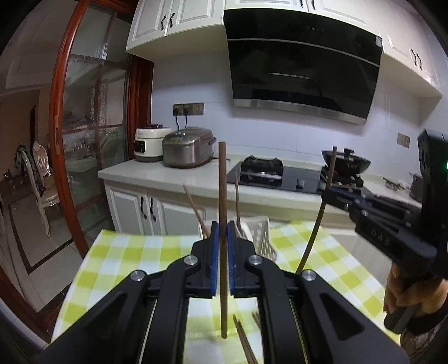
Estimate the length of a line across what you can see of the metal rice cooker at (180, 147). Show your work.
True size ≈ 29.5 cm
Edges: (162, 147), (212, 147)
Apparent size = 212 − 162 = 50 px
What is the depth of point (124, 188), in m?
0.854
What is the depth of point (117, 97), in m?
1.049
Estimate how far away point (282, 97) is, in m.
0.900
